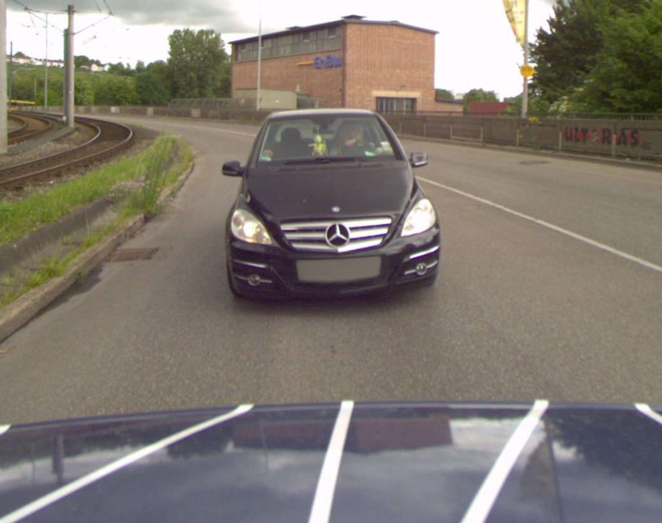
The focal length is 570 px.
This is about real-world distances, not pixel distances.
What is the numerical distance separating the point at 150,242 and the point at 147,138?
1991cm

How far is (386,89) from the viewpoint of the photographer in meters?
49.8

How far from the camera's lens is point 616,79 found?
20245 mm

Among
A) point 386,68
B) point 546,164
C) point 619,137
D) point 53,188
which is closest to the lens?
point 53,188

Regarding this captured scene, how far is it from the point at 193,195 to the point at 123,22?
81.5ft

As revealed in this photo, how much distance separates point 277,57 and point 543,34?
1331 inches

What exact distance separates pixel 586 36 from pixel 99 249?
27358mm

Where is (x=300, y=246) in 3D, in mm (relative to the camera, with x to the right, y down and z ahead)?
(-212, -133, 4412)

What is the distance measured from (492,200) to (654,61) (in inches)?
532

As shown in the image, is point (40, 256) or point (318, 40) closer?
point (40, 256)

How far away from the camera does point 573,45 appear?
26677 millimetres

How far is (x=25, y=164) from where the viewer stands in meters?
16.8

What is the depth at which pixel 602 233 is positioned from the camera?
7.24m

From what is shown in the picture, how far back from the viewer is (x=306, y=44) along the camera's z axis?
170 feet

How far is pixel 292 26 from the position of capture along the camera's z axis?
200 feet

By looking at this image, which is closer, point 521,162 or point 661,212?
point 661,212

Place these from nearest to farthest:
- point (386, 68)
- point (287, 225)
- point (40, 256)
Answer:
point (287, 225) → point (40, 256) → point (386, 68)

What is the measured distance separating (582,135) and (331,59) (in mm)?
37351

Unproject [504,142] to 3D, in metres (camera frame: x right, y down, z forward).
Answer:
(5.73, -3.83, 18.20)

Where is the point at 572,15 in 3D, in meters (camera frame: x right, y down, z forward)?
(12.09, -11.98, 26.07)

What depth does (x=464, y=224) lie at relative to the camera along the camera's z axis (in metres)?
8.16

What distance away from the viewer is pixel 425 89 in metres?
52.4

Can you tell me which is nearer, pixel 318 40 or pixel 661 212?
pixel 661 212
